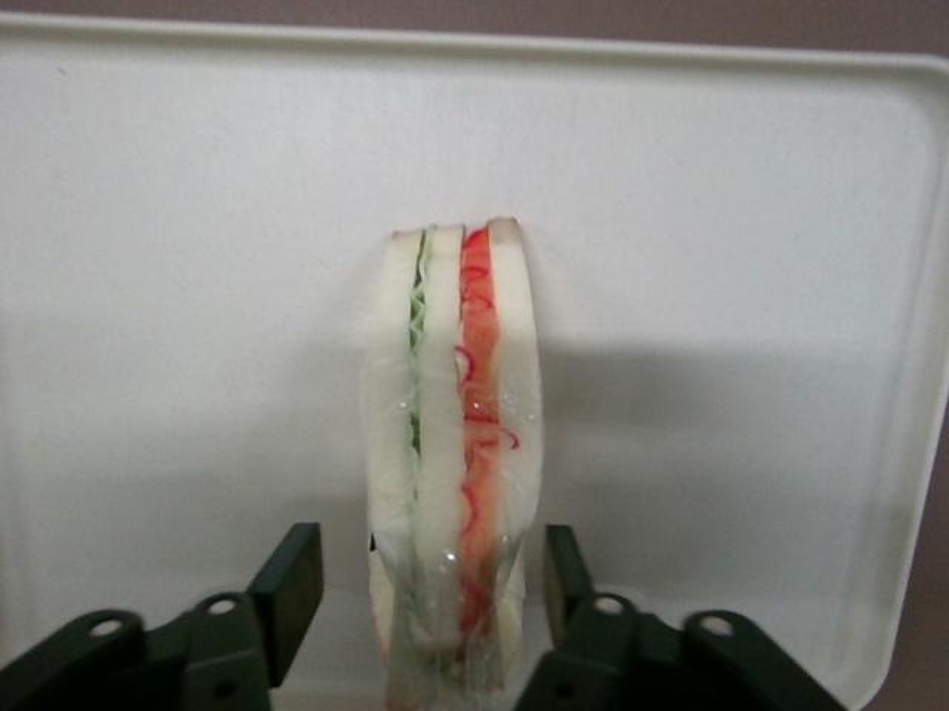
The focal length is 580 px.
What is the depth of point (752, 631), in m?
0.103
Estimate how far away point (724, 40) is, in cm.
19.7
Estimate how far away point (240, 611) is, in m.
0.111
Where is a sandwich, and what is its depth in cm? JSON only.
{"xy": [455, 474], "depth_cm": 14.6}
